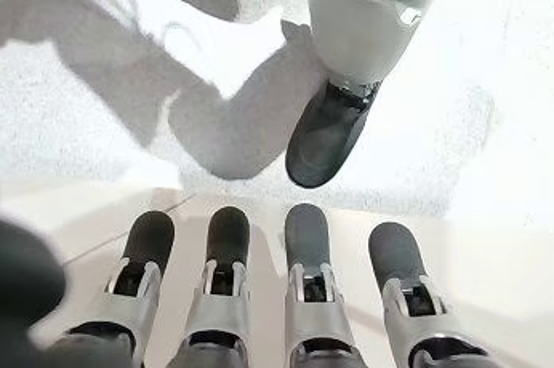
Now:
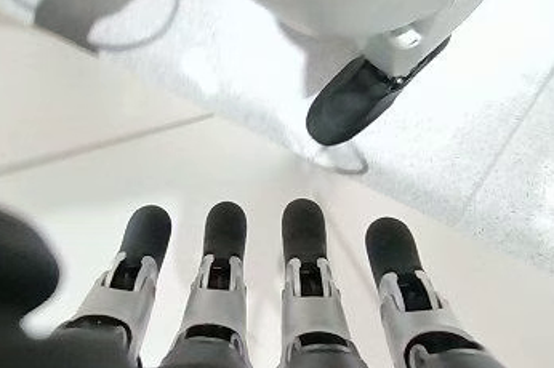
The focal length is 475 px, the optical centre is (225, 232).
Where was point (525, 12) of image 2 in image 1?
[455, 5]
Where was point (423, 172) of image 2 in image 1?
[418, 181]
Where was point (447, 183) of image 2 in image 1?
[446, 184]
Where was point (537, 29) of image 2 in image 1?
[472, 17]
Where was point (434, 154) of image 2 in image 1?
[422, 160]
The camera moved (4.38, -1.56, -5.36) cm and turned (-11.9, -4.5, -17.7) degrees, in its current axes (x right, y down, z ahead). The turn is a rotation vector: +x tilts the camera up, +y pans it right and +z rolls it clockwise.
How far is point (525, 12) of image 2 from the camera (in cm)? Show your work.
Same point in image 1: (455, 5)
Lens distortion: small
Corrected for the turn = (455, 5) rotated by (11.9, 4.5, 17.7) degrees = (620, -39)
Parallax in x = 620 - 525 = 95 px
Pixels from centre = 620 - 225 = 395 px
Depth = (focal length × move right - pixels from centre × move ahead) / parallax = (475 × 4.38 - 395 × (-5.36)) / 95 = (2080.5 - (-2117.2)) / 95 = 4197.7 / 95 = 44.2 cm
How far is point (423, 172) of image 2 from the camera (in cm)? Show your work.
Same point in image 1: (418, 181)
Lens distortion: small
Corrected for the turn = (418, 181) rotated by (11.9, 4.5, 17.7) degrees = (492, 148)
Parallax in x = 492 - 423 = 69 px
Pixels from centre = 492 - 225 = 267 px
Depth = (focal length × move right - pixels from centre × move ahead) / parallax = (475 × 4.38 - 267 × (-5.36)) / 69 = (2080.5 - (-1431.12)) / 69 = 3511.62 / 69 = 50.9 cm
